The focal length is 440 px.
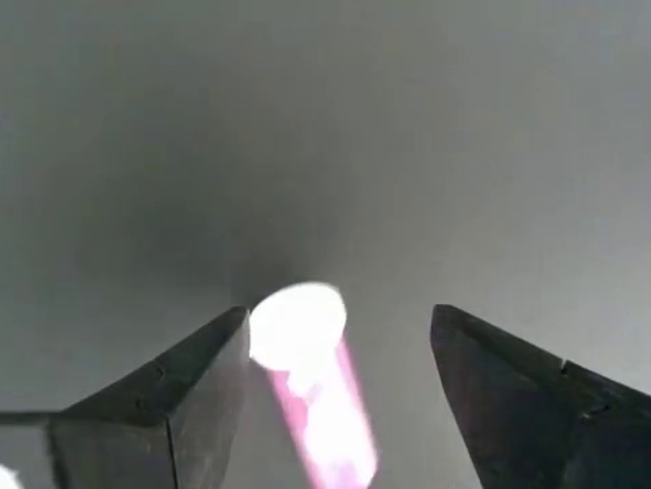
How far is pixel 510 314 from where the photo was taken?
17.3cm

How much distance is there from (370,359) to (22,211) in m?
0.116

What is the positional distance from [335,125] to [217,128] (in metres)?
0.034

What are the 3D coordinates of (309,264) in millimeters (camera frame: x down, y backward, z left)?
(6, -138, 5)

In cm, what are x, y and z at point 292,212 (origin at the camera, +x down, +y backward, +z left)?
(-0.9, -13.1, 1.0)

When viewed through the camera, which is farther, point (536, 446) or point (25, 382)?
point (25, 382)

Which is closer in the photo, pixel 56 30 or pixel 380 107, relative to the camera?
pixel 56 30

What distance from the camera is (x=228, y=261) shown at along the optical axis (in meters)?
0.128

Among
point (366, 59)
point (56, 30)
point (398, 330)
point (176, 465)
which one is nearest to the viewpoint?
point (176, 465)

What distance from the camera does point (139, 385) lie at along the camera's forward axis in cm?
6.4

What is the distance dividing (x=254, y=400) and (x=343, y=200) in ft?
0.237

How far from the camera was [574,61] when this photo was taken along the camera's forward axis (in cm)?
15.1

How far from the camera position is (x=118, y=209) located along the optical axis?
4.48 inches

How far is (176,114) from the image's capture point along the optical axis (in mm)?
112

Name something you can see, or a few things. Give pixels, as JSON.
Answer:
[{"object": "white cap", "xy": [299, 326]}]

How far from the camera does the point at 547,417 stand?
6.6cm

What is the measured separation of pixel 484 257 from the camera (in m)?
0.161

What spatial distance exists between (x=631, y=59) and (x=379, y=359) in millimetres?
137
